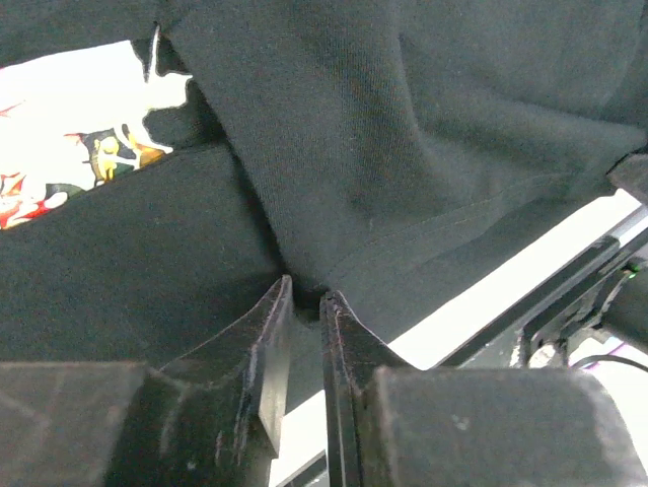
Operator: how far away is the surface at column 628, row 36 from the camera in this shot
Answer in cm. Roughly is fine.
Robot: roughly 18 cm
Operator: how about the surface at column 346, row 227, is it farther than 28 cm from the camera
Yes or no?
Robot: no
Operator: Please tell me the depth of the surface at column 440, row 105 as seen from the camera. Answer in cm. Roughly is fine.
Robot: roughly 15 cm
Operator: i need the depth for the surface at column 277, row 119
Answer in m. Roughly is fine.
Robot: roughly 0.12 m
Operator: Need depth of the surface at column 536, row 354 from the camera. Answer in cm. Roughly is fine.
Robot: roughly 31 cm
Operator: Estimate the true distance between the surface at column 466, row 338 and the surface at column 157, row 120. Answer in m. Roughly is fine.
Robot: roughly 0.22 m
